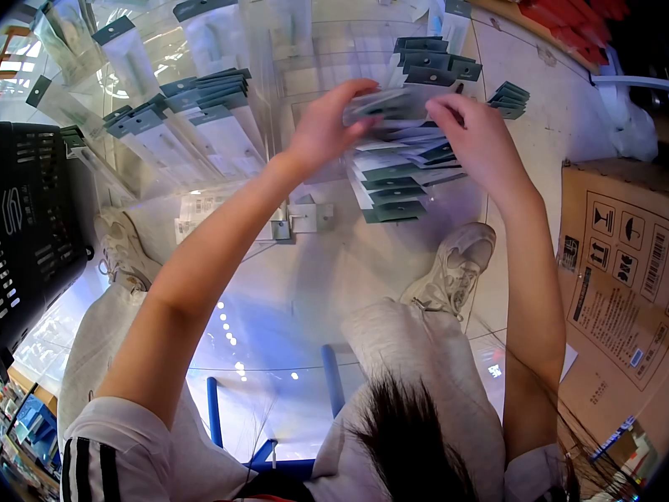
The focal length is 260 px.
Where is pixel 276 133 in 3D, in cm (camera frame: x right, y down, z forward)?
(-9.4, -19.1, 38.2)

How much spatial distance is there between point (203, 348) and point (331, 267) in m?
0.367

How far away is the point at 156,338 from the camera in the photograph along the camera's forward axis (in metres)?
0.161

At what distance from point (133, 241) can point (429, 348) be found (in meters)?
0.530

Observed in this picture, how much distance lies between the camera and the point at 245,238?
0.842ft

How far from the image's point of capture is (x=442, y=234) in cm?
47.3

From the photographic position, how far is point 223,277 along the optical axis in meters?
0.245

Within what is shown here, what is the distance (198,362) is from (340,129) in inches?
23.54

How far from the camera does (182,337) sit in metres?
0.195

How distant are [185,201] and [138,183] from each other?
0.114 meters

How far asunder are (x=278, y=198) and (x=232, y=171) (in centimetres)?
15.5

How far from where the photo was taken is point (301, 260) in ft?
1.536

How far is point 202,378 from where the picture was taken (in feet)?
1.764

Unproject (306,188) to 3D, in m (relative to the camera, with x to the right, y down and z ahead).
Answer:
(-0.046, -0.106, 0.425)

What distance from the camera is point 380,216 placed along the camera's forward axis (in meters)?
0.263

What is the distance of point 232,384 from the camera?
54.8 cm

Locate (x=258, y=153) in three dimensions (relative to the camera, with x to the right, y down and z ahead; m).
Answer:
(-0.101, -0.131, 0.317)
